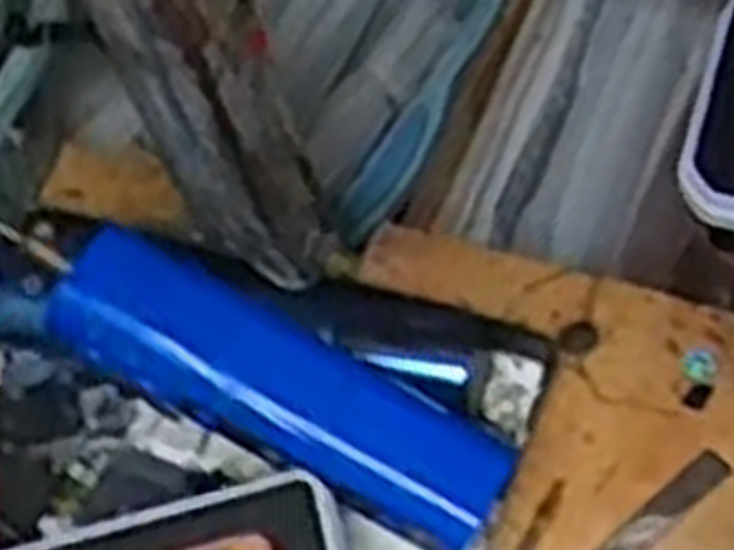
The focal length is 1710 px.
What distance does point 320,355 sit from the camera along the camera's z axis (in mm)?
490

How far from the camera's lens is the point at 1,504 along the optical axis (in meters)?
0.519

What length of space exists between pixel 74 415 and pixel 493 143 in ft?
0.681

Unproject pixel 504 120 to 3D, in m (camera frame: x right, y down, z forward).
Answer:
(0.054, -0.060, 0.671)

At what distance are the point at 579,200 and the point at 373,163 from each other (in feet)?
0.318

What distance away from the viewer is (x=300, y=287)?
544 mm

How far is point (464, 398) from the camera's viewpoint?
0.506 meters

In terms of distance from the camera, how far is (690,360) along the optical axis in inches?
20.41

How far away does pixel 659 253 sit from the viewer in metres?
0.607

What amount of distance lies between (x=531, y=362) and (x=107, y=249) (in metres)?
0.129

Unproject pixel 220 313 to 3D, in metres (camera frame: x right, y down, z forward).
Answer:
(-0.040, 0.011, 0.488)

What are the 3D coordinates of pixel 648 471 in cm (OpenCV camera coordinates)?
(8.3, 5.9, 50.5)

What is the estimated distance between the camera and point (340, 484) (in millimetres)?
483

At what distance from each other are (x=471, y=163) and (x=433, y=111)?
0.058 meters

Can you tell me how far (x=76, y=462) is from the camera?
0.537 meters

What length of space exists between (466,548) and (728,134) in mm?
158

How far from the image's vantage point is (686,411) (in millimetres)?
513

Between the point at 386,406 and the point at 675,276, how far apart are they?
165mm
